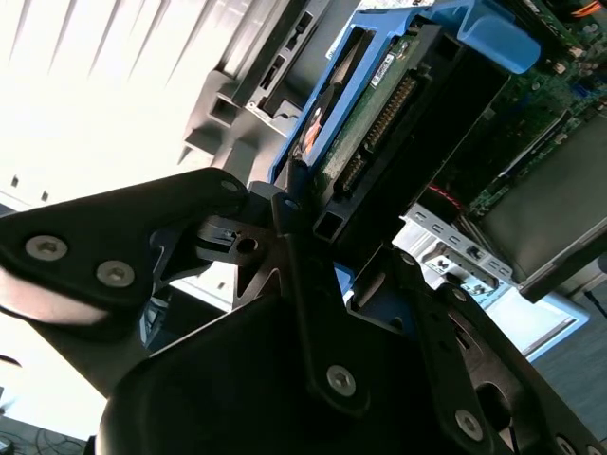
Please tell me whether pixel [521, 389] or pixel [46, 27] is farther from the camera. pixel [46, 27]
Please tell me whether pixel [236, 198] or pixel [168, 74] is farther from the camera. pixel [168, 74]
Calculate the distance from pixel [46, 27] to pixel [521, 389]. around 53 centimetres
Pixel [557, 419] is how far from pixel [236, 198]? around 10 centimetres
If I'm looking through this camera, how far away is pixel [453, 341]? around 9 centimetres
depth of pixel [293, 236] around 10 centimetres
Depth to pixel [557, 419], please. around 9 centimetres
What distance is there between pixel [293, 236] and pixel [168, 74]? around 41 centimetres
